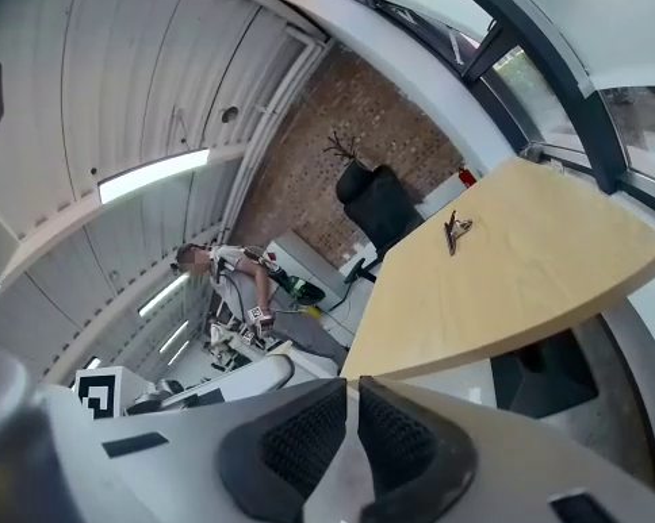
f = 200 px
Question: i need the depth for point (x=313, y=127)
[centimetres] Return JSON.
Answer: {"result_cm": 263.2}

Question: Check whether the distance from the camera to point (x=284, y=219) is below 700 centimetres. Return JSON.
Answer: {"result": true}

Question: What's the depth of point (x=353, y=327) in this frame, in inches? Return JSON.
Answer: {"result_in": 94.6}

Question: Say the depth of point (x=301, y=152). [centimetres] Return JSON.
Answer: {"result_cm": 288.5}

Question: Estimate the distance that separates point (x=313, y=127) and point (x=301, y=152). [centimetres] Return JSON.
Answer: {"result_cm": 39.8}

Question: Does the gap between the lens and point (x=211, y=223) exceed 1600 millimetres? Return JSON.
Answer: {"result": true}

